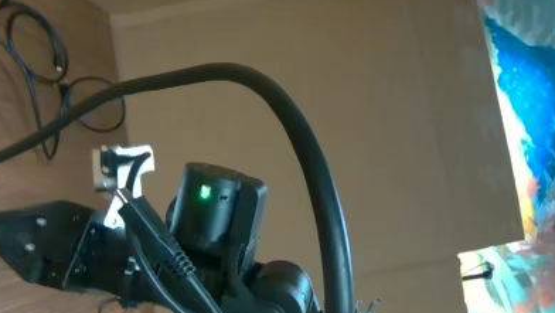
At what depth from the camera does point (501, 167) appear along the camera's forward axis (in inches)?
33.38

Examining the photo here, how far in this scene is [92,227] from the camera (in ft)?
1.248

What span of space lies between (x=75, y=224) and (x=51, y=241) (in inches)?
0.86

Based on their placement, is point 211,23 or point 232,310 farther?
point 211,23

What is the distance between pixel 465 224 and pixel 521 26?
1.645m

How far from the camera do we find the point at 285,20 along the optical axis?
0.967m

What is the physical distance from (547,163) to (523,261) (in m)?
0.488

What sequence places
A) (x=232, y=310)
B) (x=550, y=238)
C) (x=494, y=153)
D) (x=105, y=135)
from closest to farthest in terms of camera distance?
(x=232, y=310) < (x=494, y=153) < (x=105, y=135) < (x=550, y=238)

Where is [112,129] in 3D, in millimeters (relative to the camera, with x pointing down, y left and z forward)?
(-54, 330, 988)

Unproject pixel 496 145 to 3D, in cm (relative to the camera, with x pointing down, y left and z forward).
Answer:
(-2.3, -42.9, 85.2)

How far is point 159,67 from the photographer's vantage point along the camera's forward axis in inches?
40.59

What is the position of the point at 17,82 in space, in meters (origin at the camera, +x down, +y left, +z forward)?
(-0.111, 0.389, 0.756)

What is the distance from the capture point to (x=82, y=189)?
86.0 cm

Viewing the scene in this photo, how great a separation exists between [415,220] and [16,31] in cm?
75.3

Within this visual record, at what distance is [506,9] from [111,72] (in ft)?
6.144

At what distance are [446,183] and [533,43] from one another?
1.604 meters

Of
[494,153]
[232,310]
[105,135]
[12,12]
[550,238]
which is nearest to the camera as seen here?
[232,310]

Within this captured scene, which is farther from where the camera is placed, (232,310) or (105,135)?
(105,135)

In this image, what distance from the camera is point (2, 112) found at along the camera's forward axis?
718 millimetres

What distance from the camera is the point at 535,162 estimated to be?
205.7 cm

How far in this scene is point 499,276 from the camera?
2089mm

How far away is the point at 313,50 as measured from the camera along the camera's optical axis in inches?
37.38
